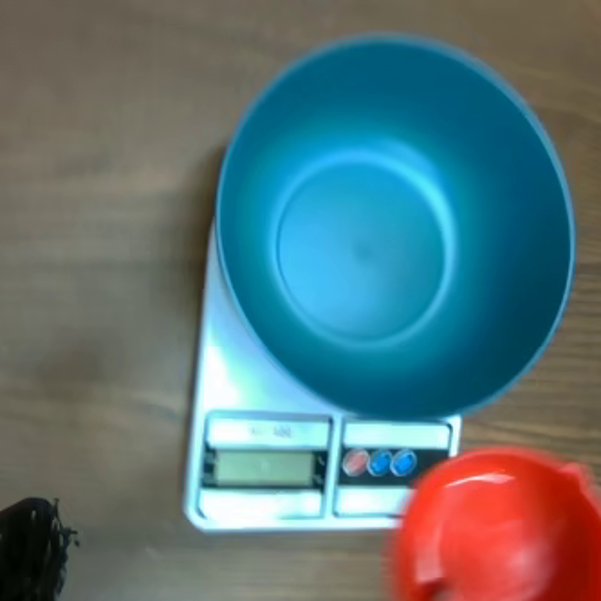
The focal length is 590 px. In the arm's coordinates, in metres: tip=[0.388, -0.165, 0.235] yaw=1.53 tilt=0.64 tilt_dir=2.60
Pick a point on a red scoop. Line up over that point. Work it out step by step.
Red scoop: at (506, 585)
Going straight down, the gripper lands at: (204, 429)
Gap right in the picture ~ 0.068 m
Gap up in the picture ~ -0.033 m
Picture right, in the arm's axes = (cos(yaw), sin(yaw)) = (cos(1.53), sin(1.53)) = (0.041, 0.999)
Picture up, in the arm's axes = (-sin(yaw), cos(yaw)) = (-0.999, 0.041)
Move = gap right * picture right + gap up * picture up = 0.068 * (0.041, 0.999) + (-0.033) * (-0.999, 0.041) = (0.036, 0.067) m
Target = tip + move = (0.388, -0.165) + (0.036, 0.067) = (0.424, -0.098) m
Distance to move = sqrt(0.036**2 + 0.067**2) = 0.076 m
Already lined up (within 0.02 m)? 0.076 >= 0.02, so no
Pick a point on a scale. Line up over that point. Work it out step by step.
Scale: at (298, 468)
Going straight down, the gripper lands at: (204, 429)
Gap right in the picture ~ 0.050 m
Gap up in the picture ~ -0.022 m
Picture right, in the arm's axes = (cos(yaw), sin(yaw)) = (cos(1.53), sin(1.53)) = (0.041, 0.999)
Picture up, in the arm's axes = (-sin(yaw), cos(yaw)) = (-0.999, 0.041)
Move = gap right * picture right + gap up * picture up = 0.050 * (0.041, 0.999) + (-0.022) * (-0.999, 0.041) = (0.024, 0.049) m
Target = tip + move = (0.388, -0.165) + (0.024, 0.049) = (0.412, -0.116) m
Distance to move = sqrt(0.024**2 + 0.049**2) = 0.055 m
Already lined up (within 0.02 m)? 0.055 >= 0.02, so no
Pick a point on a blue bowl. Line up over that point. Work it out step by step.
Blue bowl: at (394, 208)
Going straight down, the gripper lands at: (204, 429)
Gap right in the picture ~ 0.095 m
Gap up in the picture ~ 0.118 m
Picture right, in the arm's axes = (cos(yaw), sin(yaw)) = (cos(1.53), sin(1.53)) = (0.041, 0.999)
Picture up, in the arm's axes = (-sin(yaw), cos(yaw)) = (-0.999, 0.041)
Move = gap right * picture right + gap up * picture up = 0.095 * (0.041, 0.999) + 0.118 * (-0.999, 0.041) = (-0.114, 0.100) m
Target = tip + move = (0.388, -0.165) + (-0.114, 0.100) = (0.274, -0.065) m
Distance to move = sqrt((-0.114)**2 + 0.100**2) = 0.152 m
Already lined up (within 0.02 m)? 0.152 >= 0.02, so no
